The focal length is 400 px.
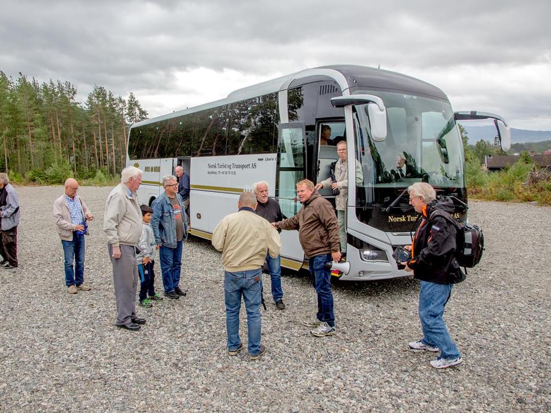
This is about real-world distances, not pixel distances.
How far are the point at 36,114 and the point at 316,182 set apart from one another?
51971mm

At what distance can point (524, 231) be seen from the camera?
1242 cm

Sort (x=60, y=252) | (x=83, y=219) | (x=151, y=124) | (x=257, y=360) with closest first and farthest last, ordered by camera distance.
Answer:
(x=257, y=360), (x=83, y=219), (x=60, y=252), (x=151, y=124)

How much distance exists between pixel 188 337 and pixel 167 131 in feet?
26.6

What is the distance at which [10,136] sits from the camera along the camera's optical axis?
1896 inches

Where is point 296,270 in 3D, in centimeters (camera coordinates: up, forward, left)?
(-122, 768, -40)

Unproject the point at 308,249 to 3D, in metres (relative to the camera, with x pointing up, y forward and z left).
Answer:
(-0.53, 5.01, -0.41)

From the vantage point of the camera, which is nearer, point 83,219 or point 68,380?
point 68,380

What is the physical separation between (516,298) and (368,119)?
386 centimetres

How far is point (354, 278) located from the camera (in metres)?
6.19

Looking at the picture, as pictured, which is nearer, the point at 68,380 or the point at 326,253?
the point at 68,380

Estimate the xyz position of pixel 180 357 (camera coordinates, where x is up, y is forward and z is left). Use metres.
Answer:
(-1.69, 4.48, 1.06)

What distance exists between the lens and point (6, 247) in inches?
327

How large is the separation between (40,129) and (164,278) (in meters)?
50.9

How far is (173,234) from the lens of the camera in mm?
6053

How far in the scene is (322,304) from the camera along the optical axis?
16.7ft

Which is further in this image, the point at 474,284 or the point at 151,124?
the point at 151,124

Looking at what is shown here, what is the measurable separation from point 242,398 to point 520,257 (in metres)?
8.51

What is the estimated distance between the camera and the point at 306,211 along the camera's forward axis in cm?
507

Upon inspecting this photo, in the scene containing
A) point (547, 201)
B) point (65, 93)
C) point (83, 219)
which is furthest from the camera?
point (65, 93)

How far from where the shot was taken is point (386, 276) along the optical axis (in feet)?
20.1

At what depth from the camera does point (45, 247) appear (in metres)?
10.6

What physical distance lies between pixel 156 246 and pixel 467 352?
427cm
